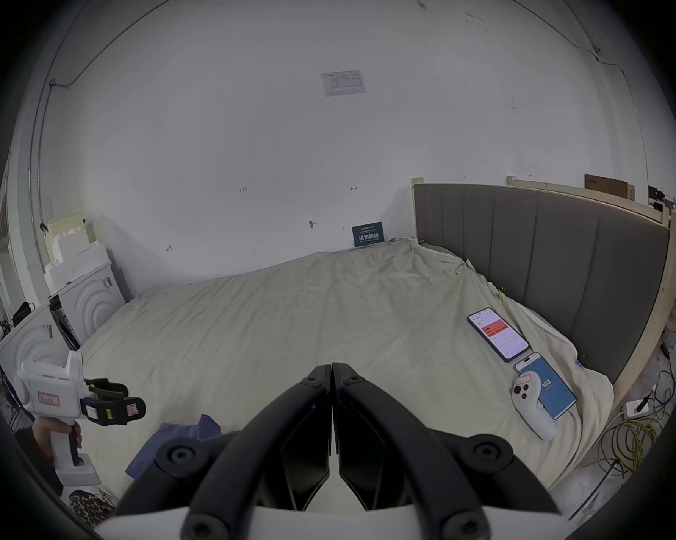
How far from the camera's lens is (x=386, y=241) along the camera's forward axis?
3.840 feet

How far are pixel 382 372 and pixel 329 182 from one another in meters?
0.994

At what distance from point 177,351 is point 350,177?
3.665 ft

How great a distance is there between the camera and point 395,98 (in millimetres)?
946

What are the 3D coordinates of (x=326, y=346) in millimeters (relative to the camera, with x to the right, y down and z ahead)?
(-28, 183, 493)

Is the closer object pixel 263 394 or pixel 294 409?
pixel 294 409

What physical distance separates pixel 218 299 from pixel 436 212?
1018 millimetres

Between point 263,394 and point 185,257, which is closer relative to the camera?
point 263,394

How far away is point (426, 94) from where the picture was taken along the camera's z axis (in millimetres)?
933

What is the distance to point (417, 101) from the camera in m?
0.952

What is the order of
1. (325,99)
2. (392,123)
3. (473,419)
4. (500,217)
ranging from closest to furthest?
(473,419) → (500,217) → (325,99) → (392,123)

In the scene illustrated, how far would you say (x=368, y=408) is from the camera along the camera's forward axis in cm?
6.5

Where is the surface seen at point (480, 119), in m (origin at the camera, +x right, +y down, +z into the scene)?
(0.940, -0.996, 0.985)

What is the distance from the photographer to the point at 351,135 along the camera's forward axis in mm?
1019

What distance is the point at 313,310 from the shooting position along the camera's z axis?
651 mm

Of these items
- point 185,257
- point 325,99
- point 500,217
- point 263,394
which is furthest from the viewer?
point 185,257

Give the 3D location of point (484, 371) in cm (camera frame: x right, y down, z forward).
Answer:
(28.3, 19.4, 32.3)

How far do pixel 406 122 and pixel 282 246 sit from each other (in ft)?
3.360

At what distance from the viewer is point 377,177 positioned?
1.112 m

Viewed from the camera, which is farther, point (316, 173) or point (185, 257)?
point (185, 257)

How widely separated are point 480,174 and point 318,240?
1.150 meters

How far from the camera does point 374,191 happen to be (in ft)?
3.734

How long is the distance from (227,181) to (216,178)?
7.5cm
